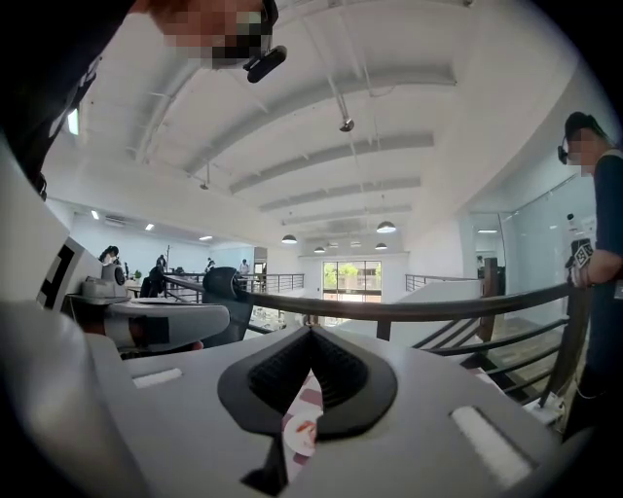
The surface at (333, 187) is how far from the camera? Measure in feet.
Roughly 14.0 feet.

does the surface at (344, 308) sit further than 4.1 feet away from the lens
No.

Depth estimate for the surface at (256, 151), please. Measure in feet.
Roughly 9.0 feet.

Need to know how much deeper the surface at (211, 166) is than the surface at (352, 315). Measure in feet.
Roughly 7.6 feet.

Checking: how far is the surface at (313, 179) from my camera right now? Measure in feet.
Roughly 12.6 feet.

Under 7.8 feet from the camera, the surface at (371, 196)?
No.

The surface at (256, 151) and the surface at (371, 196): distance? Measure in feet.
Roughly 11.6 feet.

